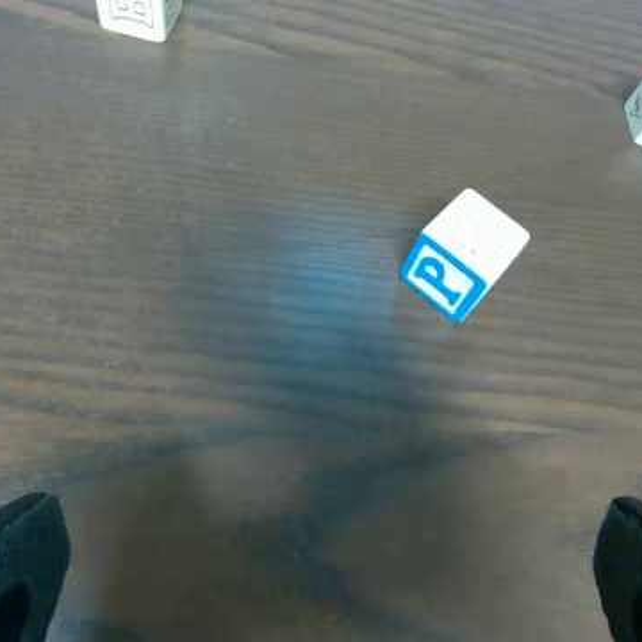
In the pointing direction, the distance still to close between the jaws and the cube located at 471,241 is 4.8 in.
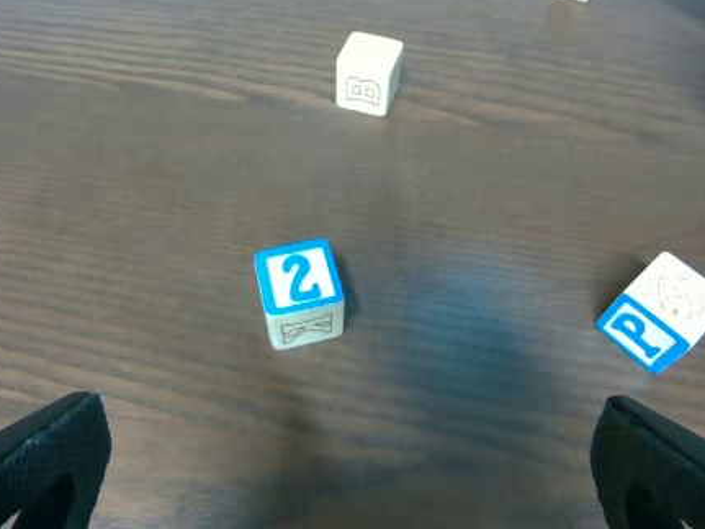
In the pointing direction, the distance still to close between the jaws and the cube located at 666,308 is 3.8 in.
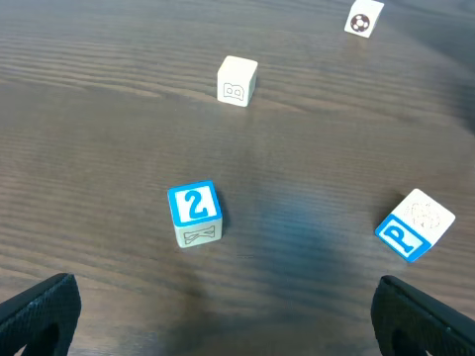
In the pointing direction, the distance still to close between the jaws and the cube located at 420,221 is 3.8 in.
